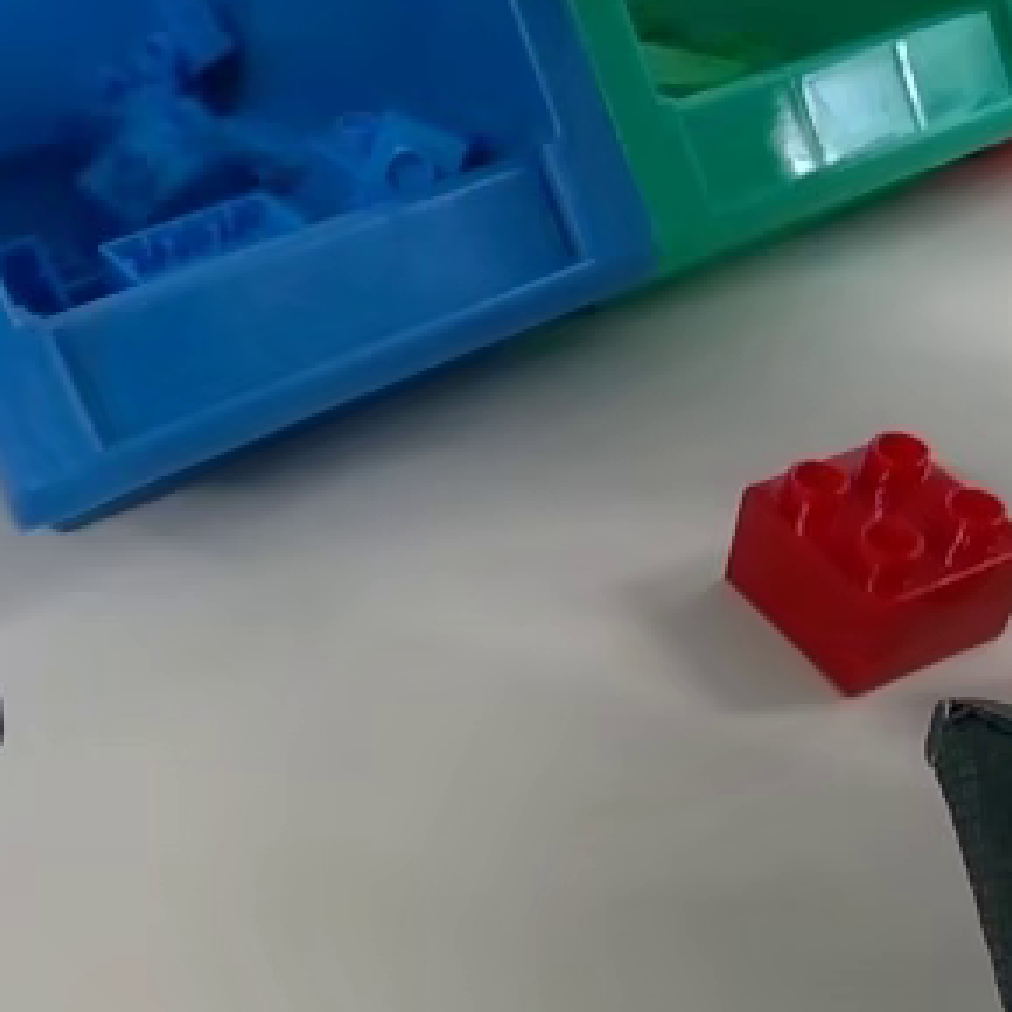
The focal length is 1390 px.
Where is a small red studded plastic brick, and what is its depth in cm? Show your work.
Location: (873, 558)
Edge pixels: (788, 469), (972, 646)
Apparent size = sqrt((972 - 788)**2 + (646 - 469)**2) = 255 px
True size ~ 4.2 cm
Distance = focal length * true size / apparent size = 1390 * 4.2 / 255 = 22.9 cm
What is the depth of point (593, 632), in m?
0.233
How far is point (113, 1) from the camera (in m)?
0.330
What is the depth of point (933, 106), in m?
0.291
